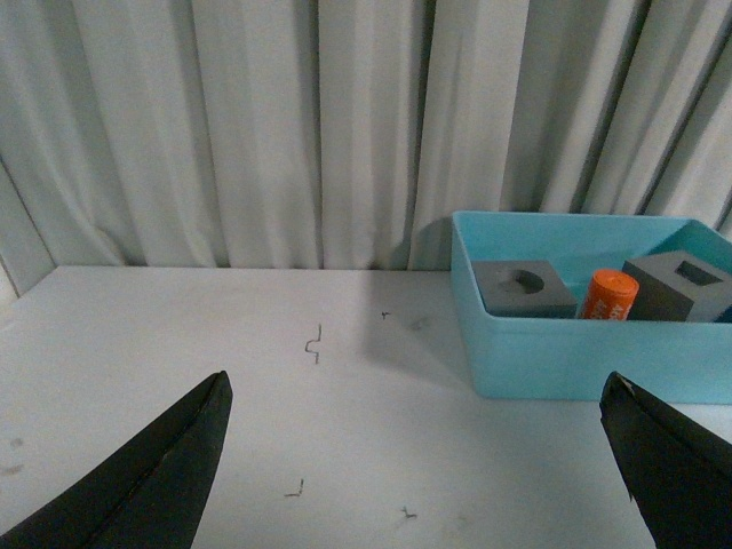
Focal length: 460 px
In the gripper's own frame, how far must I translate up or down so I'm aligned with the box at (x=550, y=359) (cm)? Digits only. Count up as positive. -19.9
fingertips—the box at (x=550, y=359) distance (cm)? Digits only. 35.3
